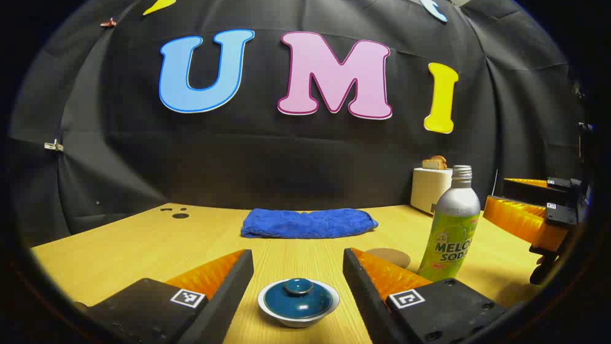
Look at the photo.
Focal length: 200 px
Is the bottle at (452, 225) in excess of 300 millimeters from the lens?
Nope.
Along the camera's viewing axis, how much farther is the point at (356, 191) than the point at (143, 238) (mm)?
Approximately 332 millimeters.
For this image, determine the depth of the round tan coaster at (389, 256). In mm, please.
Approximately 326 millimeters.
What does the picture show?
A robot gripper's view of a wooden table with several items on it, in front of a black backdrop decorated with colorful letters.
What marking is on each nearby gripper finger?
Each has a small black-and-white square marker tag.
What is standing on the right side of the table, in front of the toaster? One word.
Bottle
